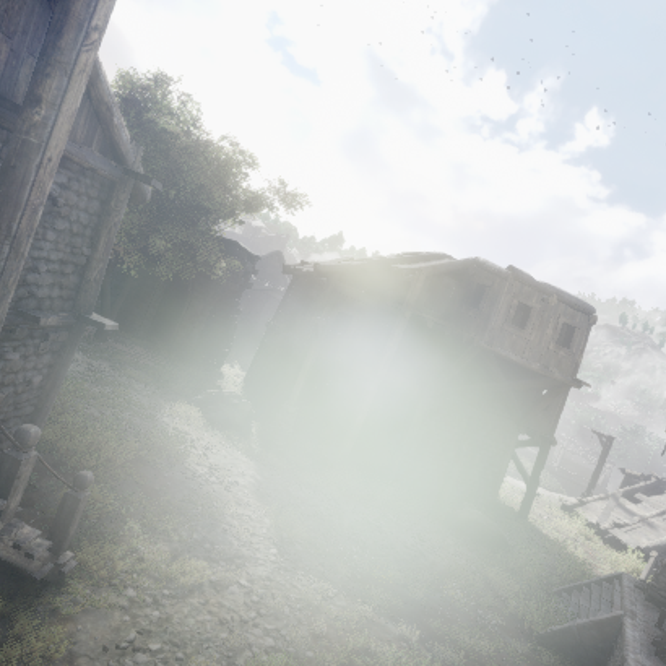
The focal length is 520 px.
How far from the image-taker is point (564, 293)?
19.6 m

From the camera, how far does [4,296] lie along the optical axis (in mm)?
5173

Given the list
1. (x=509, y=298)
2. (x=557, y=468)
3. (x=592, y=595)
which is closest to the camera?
(x=592, y=595)

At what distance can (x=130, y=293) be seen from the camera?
28875mm

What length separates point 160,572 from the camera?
1015cm

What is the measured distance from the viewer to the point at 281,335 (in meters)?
23.7

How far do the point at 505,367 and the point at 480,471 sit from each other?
4.58 metres

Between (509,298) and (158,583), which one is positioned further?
(509,298)

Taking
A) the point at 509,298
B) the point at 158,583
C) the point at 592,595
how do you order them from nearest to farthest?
1. the point at 158,583
2. the point at 592,595
3. the point at 509,298

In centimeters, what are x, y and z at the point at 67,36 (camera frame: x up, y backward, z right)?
(270, -478, -239)

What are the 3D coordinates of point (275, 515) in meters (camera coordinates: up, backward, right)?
(-4.78, -14.15, -1.45)

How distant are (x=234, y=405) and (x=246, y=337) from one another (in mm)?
24060

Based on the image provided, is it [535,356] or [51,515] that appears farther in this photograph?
[535,356]

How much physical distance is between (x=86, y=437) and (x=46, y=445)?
0.78 metres

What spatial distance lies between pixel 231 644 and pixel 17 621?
3177mm

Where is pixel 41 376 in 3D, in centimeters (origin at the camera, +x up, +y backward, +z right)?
(-76, -1010, -532)

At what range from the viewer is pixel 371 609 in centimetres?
1151

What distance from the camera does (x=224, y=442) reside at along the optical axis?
1771 cm

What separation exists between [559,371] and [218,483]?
13506 millimetres

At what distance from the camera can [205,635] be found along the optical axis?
9055mm

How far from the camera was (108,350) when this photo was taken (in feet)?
73.1

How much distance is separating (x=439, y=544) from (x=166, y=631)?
10.1 meters

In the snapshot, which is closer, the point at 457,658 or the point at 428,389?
the point at 457,658
